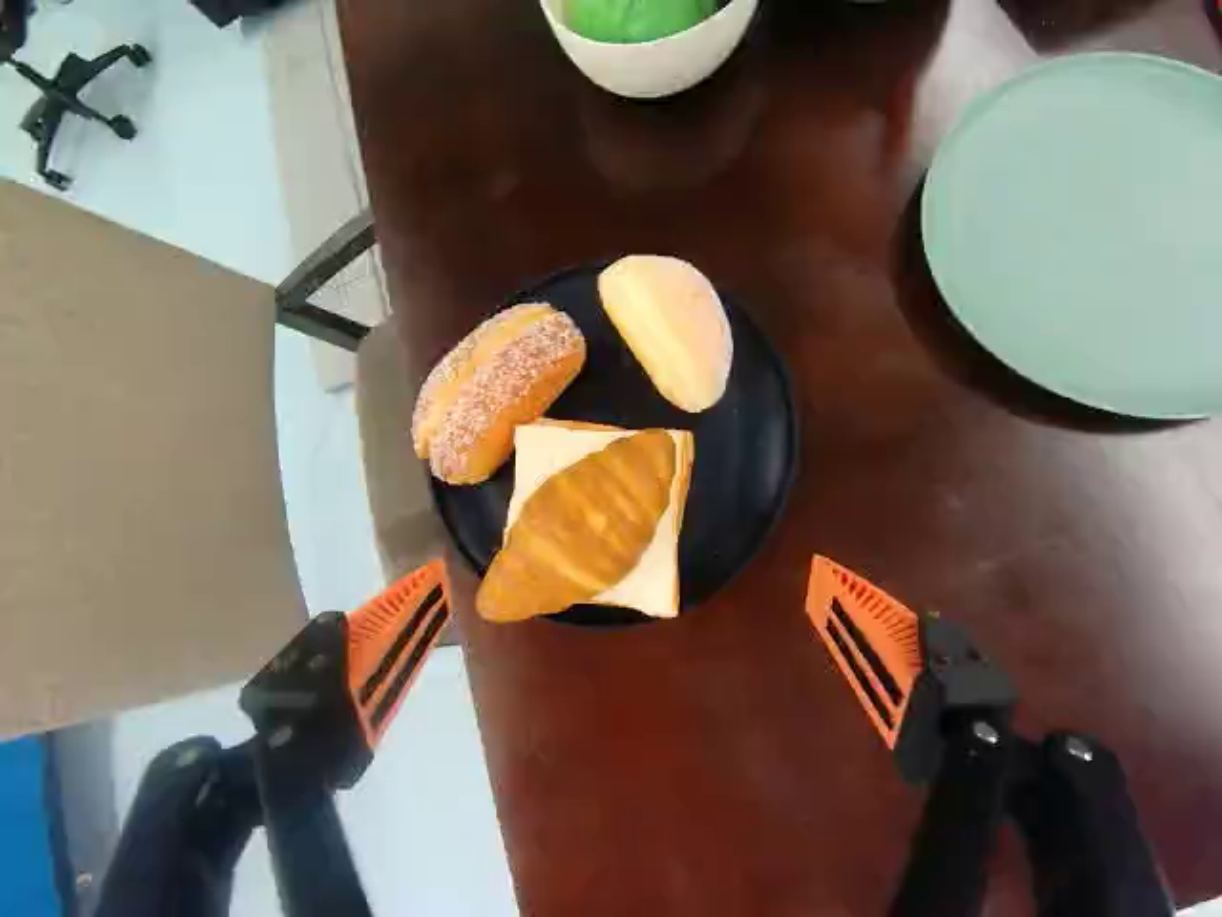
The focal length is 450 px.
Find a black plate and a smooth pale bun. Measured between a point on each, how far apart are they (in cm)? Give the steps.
Black plate: at (745, 467), depth ~ 29.7 cm
Smooth pale bun: at (659, 300), depth ~ 27.0 cm
Difference across the image ~ 11.4 cm
Depth difference = 29.7 - 27.0 = 2.7 cm
Distance = sqrt(difference across the image**2 + depth difference**2) = sqrt(11.4**2 + 2.7**2) = 11.7 cm
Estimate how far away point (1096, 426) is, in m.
0.27
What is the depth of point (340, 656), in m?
0.11
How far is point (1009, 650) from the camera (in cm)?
26.0
